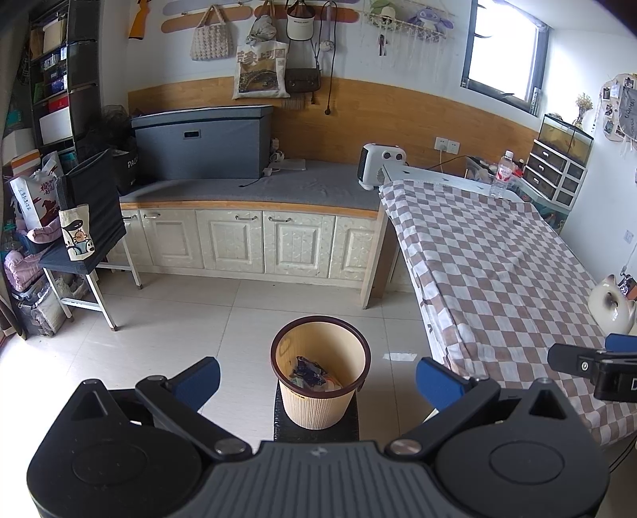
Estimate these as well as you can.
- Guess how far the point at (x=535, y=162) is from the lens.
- 128 centimeters.
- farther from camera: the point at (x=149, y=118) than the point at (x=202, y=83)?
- Nope.
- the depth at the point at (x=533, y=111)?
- 136 centimeters.
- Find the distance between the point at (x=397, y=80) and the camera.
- 135 centimeters.
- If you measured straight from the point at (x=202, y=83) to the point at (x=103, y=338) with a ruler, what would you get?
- 154 centimeters.
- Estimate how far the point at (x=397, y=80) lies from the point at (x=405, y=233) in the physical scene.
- 125 centimeters.
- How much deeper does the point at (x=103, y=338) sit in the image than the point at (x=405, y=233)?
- 49 centimeters.
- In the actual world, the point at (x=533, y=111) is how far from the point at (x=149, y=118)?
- 240 centimeters.
